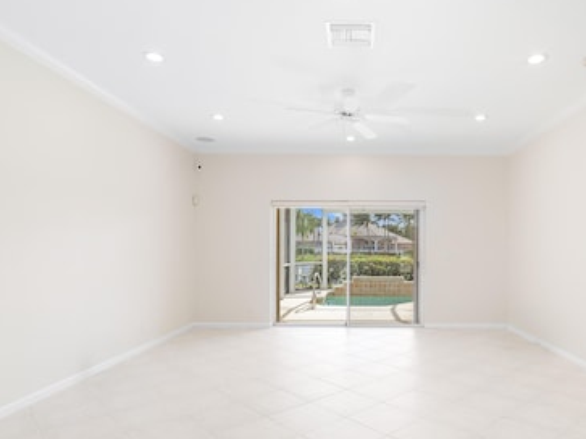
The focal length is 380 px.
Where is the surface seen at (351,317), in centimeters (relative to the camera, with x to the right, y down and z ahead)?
(108, 173, 647)

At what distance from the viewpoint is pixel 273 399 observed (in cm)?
325

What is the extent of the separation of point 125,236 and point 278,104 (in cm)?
225

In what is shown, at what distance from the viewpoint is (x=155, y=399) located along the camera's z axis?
3403mm

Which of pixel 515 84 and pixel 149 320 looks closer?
pixel 515 84

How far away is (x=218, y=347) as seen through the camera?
16.5 feet

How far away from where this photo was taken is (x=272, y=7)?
260 cm

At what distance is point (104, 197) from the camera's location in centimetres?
433

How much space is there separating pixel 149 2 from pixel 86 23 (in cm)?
62

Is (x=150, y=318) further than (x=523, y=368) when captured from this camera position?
Yes

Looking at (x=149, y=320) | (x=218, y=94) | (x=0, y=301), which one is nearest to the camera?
(x=0, y=301)

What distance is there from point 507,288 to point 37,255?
229 inches

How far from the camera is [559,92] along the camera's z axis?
3.45 meters

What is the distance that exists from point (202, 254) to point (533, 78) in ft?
16.7

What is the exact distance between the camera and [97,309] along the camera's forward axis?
4176 mm

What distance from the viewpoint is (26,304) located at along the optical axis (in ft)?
11.2

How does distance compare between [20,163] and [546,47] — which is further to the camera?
[20,163]

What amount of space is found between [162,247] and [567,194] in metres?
5.05

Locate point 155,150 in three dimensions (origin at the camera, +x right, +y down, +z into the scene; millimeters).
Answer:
(-1649, -838, 5326)

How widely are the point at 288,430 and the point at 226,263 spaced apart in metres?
3.82

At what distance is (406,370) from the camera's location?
12.4ft

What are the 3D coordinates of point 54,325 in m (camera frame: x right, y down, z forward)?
(-1.99, 0.94, 3.67)

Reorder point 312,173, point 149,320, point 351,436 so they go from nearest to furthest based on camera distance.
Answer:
point 351,436 < point 149,320 < point 312,173
